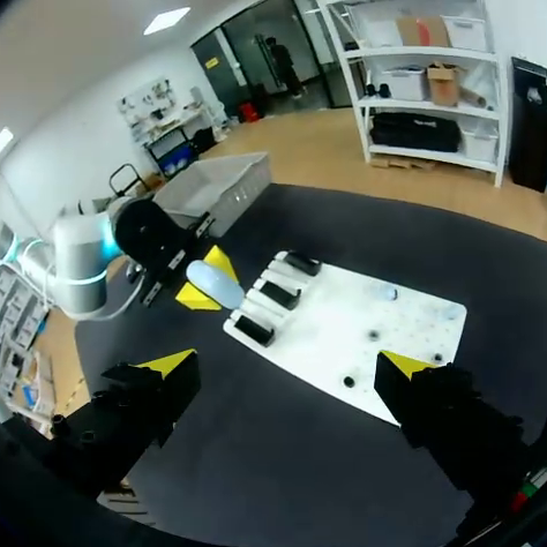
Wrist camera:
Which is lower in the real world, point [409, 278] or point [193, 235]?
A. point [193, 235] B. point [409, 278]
B
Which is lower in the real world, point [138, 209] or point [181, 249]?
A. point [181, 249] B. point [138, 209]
A
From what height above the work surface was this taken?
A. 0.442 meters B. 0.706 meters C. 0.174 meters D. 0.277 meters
D
